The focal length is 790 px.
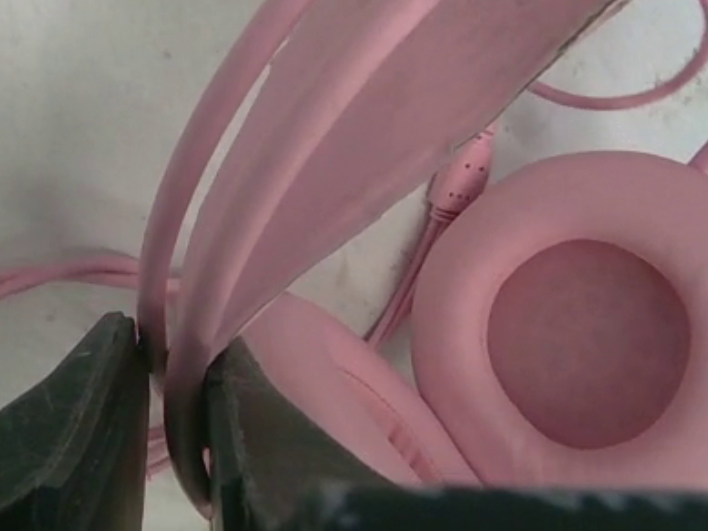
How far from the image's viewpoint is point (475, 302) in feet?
0.72

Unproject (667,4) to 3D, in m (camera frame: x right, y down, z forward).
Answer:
(0.107, -0.091, 0.295)

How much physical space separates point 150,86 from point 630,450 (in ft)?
0.50

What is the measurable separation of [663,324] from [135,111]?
0.14 m

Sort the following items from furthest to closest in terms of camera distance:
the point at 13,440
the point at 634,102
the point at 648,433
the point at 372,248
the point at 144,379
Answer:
the point at 634,102
the point at 372,248
the point at 648,433
the point at 144,379
the point at 13,440

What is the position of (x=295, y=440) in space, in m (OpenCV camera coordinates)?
(-0.007, 0.019, 0.086)

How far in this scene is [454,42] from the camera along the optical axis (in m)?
0.10

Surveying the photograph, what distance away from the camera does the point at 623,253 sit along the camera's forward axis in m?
0.22

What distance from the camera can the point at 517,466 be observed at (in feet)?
0.74

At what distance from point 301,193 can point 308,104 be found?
0.054 feet

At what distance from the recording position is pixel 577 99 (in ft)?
0.94

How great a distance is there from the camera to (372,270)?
0.27 m

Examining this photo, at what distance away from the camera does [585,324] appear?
0.716ft

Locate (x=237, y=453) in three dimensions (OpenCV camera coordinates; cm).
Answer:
(-1.2, 1.9, 8.1)

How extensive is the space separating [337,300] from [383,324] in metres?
0.02

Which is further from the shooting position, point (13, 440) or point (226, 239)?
point (226, 239)

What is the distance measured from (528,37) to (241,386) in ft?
0.19

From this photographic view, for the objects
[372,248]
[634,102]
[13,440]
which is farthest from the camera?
[634,102]

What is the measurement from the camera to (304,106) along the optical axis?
9.2 centimetres

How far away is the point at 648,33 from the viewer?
295 mm

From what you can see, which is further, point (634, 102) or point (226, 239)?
point (634, 102)

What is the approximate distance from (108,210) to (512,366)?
0.12m
